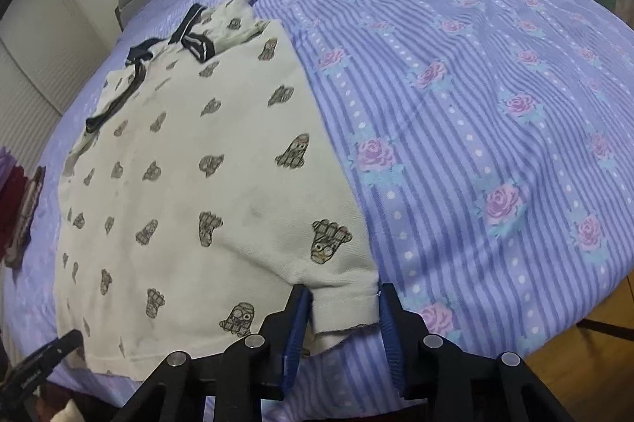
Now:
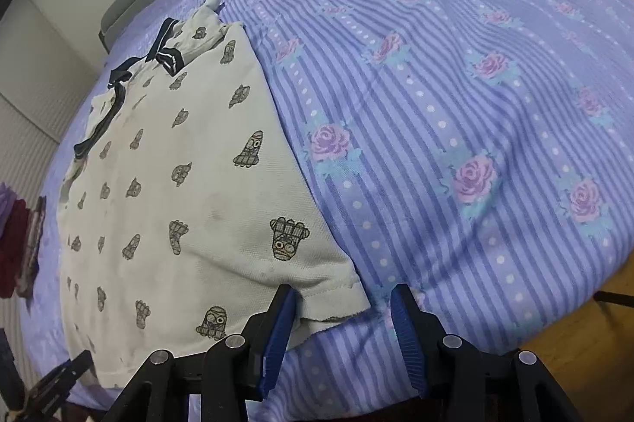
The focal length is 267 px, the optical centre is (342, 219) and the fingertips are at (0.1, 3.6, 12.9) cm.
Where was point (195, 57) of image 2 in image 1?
[227, 48]
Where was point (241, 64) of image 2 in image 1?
[282, 63]
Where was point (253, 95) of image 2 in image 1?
[297, 97]
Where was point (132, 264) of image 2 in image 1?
[147, 249]
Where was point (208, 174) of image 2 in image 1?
[243, 169]
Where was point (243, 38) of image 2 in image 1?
[284, 37]
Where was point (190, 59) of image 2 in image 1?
[221, 49]
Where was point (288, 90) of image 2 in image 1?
[333, 98]
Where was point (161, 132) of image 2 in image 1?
[188, 119]
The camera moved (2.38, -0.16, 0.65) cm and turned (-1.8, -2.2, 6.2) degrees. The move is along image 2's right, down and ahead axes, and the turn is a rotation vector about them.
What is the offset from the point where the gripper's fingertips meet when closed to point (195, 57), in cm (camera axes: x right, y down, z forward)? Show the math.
Same point in image 1: (227, 48)
Lens distortion: too large to triangulate
Estimated depth ≈ 20.1 cm
Right of the camera ≈ -14.7 cm
Down from the camera ≈ -16.4 cm
From the fingertips = (right, down, depth) - fingertips = (-14.7, -16.4, 20.1) - (0.1, 3.6, 12.9) = (-14.8, -20.0, 7.2) cm
Between the fingers? no
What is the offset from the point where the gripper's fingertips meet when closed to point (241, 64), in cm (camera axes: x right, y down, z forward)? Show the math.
Same point in image 1: (282, 63)
Lens distortion: too large to triangulate
Estimated depth ≈ 16.0 cm
Right of the camera ≈ -7.3 cm
Down from the camera ≈ -11.4 cm
From the fingertips = (right, down, depth) - fingertips = (-7.3, -11.4, 16.0) - (0.1, 3.6, 12.9) = (-7.4, -15.0, 3.1) cm
Between the fingers? no
